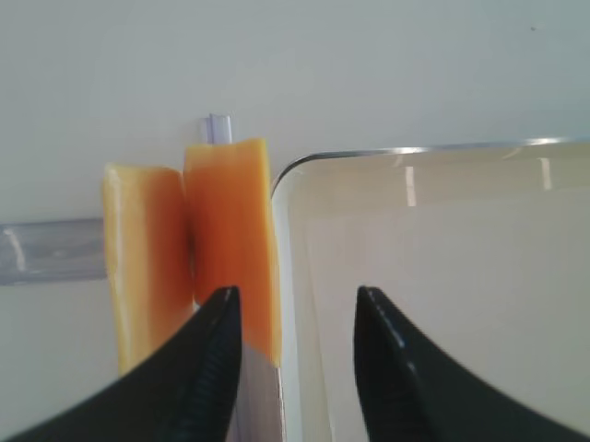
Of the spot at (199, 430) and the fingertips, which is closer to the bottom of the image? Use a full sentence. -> The spot at (199, 430) is nearer the bottom of the image than the fingertips.
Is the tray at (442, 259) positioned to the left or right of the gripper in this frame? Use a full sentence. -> Compared with the jaws, the tray at (442, 259) is off to the right.
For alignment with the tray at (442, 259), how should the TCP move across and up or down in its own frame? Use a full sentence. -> The gripper should go 8.1 centimetres to the right and 5.1 centimetres down.
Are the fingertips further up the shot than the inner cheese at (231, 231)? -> No.
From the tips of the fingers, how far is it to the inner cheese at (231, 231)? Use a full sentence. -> Measured at the fingertips, my distance to the inner cheese at (231, 231) is 6.8 centimetres.
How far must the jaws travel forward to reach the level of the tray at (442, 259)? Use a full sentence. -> Along the gripper's pointing direction, the tray at (442, 259) lies ahead of the fingertips by 11.8 centimetres.
